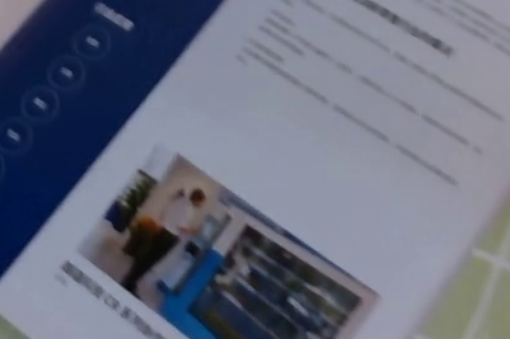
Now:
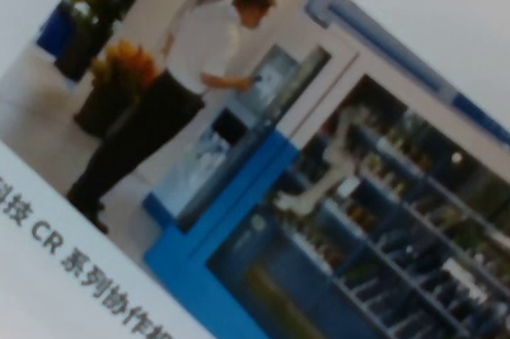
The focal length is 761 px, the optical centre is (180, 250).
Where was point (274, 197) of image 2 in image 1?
[214, 277]
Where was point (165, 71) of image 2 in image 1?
[162, 227]
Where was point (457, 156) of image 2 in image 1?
[288, 255]
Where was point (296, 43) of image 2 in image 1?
[217, 213]
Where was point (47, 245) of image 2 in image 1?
[112, 306]
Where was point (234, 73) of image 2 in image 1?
[192, 226]
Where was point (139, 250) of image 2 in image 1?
[155, 306]
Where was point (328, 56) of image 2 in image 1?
[230, 218]
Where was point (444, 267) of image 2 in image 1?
[289, 301]
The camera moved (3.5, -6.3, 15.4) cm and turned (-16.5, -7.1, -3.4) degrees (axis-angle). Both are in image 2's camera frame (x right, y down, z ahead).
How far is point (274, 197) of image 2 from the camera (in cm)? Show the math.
Same point in image 1: (214, 277)
Lens distortion: small
With the camera's turn undone = (214, 277) rotated by (16.5, 7.1, 3.4) degrees = (318, 57)
Shift in y = 57 - 197 = -140 px
Pixels from centre = 57 - 250 = -193 px
Depth = (focal length * move down - pixels from centre * move ahead) / shift = (761 * (-6.3) - (-193) * 15.4) / (-140) = (-4794.3 - (-2972.2)) / (-140) = -1822.1 / (-140) = 13.0 cm
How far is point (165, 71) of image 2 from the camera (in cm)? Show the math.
Same point in image 1: (162, 227)
Lens distortion: small
With the camera's turn undone = (162, 227) rotated by (16.5, 7.1, 3.4) degrees = (267, 0)
Shift in x = 267 - 165 = 102 px
Pixels from centre = 267 - 180 = 87 px
Depth = (focal length * move right - pixels from centre * move ahead) / shift = (761 * 3.5 - 87 * 15.4) / 102 = (2663.5 - 1339.8) / 102 = 1323.7 / 102 = 13.0 cm
